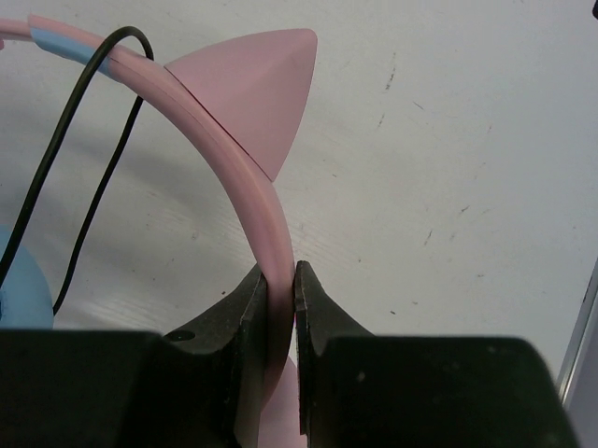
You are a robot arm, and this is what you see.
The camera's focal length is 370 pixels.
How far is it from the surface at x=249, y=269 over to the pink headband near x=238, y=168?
approx. 164 millimeters
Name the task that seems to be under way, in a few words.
Gripping a pink cat-ear headband
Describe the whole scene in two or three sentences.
Black gripper fingers at the bottom of the view are closed around a curved pink band with a pointed pink ear shape and a light blue section. A thin black loop hangs near the band, and part of a rounded light blue object shows at the left edge. Behind them is a pale, scuffed surface with a few dark marks.
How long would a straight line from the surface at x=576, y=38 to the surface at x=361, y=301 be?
approx. 343 millimeters
